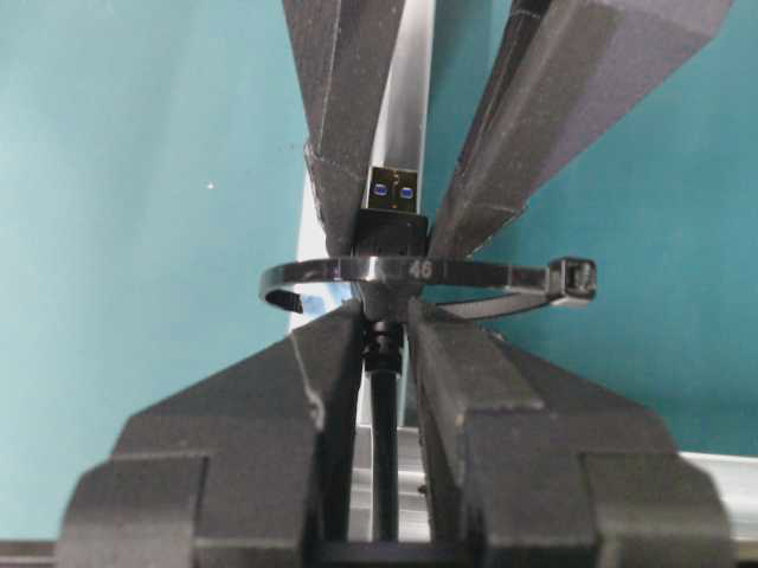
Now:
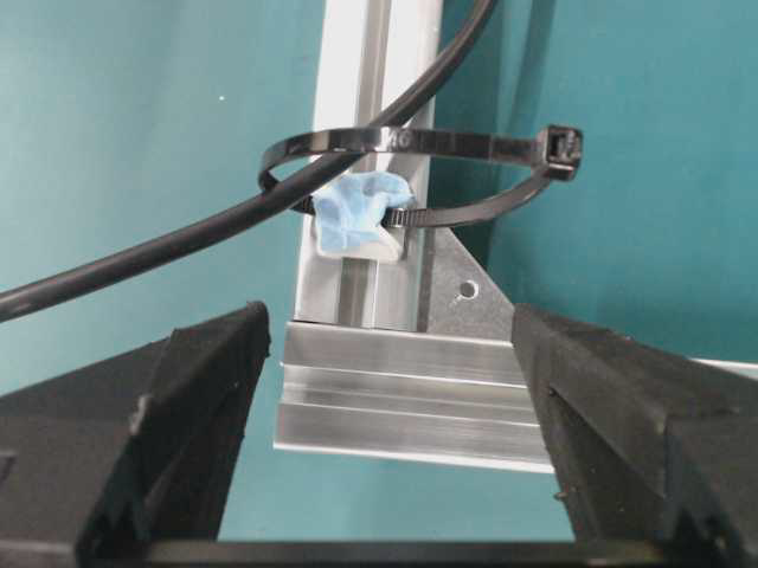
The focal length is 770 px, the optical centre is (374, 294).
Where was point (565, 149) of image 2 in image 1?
[582, 281]
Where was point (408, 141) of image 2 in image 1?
[429, 272]
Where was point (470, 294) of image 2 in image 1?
hidden
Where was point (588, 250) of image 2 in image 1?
[587, 343]
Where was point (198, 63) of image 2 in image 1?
[201, 162]
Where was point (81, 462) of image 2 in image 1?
on the gripper
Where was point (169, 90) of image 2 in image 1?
[173, 189]
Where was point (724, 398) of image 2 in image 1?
on the gripper
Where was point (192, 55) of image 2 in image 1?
[195, 154]
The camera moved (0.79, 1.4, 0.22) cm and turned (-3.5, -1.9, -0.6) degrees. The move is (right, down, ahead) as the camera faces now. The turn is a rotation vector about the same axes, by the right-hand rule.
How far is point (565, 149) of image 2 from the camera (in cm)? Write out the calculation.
Same point in image 1: (582, 281)
Lens distortion: small
With the camera's turn undone = (582, 281) rotated by (3.5, 1.9, 0.6) degrees = (611, 236)
Shift in y = 236 − 149 = 87 px
Pixels from centre = 236 − 294 = -58 px
Depth = (focal length × move down − pixels from centre × move ahead) / shift = (770 × 1.4 − (-58) × 0.22) / 87 = (1078 − (-12.76)) / 87 = 1090.76 / 87 = 12.5 cm
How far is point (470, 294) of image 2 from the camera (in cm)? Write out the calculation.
Same point in image 1: hidden, so can't triangulate
Estimated depth ≈ 18.4 cm
